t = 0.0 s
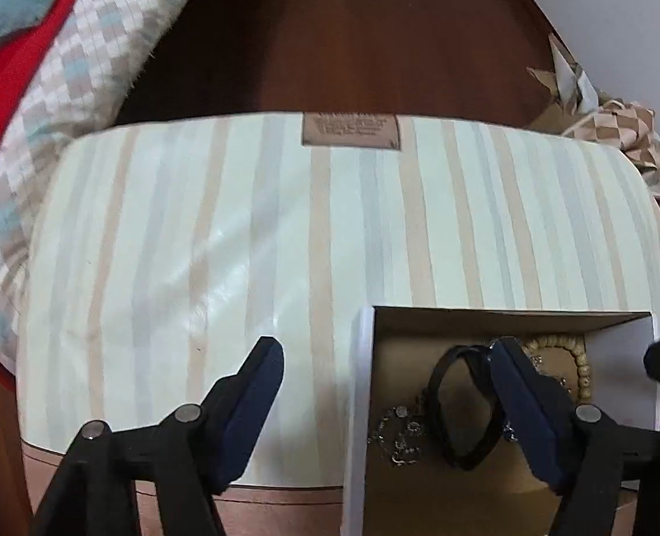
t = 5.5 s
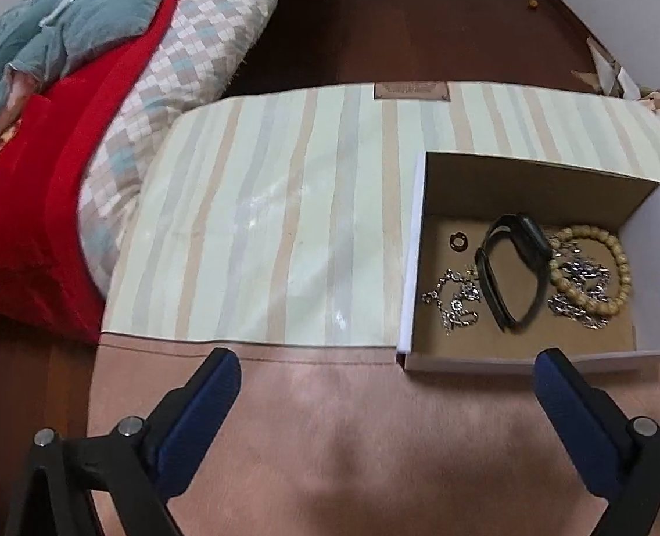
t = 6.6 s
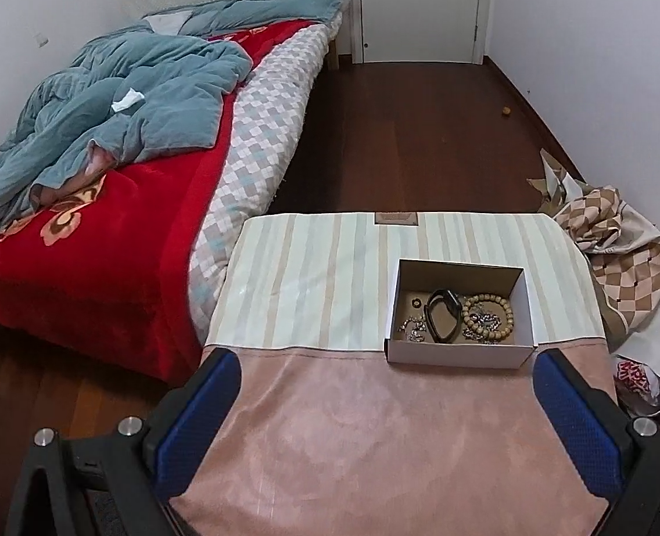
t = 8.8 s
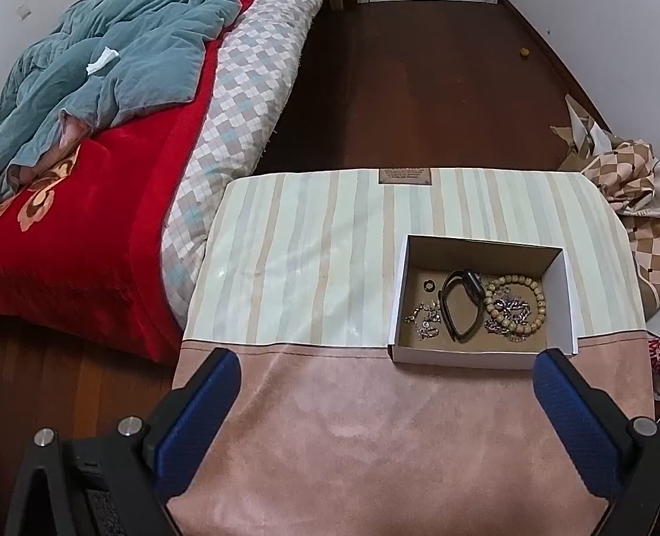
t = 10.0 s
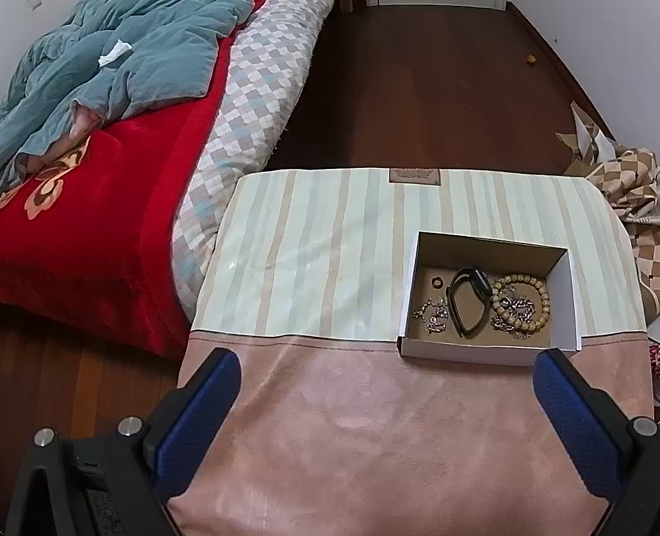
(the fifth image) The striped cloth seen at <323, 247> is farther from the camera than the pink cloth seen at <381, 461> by 13 centimeters.
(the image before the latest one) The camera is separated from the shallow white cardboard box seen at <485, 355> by 29 centimeters.
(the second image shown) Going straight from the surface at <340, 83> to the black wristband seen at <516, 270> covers 95 centimeters.
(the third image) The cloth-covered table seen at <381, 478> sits 35 centimeters from the camera.
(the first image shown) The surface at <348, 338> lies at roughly 21 centimeters from the camera.
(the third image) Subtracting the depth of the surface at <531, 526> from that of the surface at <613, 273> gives 44 centimeters.
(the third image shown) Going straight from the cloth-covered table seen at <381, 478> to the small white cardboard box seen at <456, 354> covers 17 centimeters.
